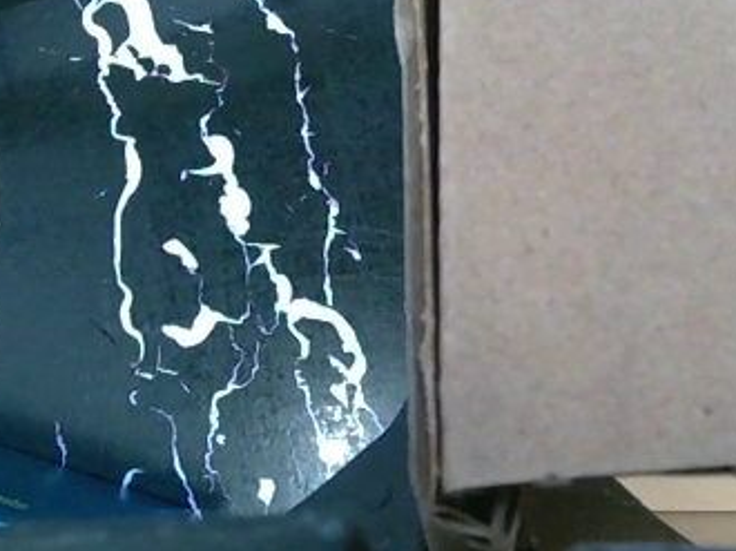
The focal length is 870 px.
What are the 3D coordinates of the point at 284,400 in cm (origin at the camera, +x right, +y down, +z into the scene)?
(-2.2, 3.4, 24.1)

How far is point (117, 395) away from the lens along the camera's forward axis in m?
0.25

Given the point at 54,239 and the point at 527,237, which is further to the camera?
the point at 54,239

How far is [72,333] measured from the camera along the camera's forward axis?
25.4 cm

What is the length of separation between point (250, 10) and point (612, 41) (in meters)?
0.19

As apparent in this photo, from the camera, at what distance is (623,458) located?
0.06 metres

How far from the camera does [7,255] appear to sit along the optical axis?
0.26 m

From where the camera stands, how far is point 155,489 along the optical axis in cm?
24.8

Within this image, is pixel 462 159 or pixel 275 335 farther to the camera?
pixel 275 335

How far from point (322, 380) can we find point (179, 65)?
0.313 feet

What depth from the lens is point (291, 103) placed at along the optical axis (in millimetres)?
243

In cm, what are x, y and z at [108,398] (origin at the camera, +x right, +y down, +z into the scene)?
(-7.0, 3.3, 25.1)

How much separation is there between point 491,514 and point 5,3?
0.21 m

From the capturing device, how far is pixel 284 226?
24.2 cm

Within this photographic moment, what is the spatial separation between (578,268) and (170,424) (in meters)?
0.20

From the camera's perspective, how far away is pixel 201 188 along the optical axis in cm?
24.7

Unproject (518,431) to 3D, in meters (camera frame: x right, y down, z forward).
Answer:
(0.010, 0.011, 0.060)

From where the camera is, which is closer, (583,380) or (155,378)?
(583,380)

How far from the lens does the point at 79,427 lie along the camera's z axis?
9.94 inches

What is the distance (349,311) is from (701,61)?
17.4 centimetres

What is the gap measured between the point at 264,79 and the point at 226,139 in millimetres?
19
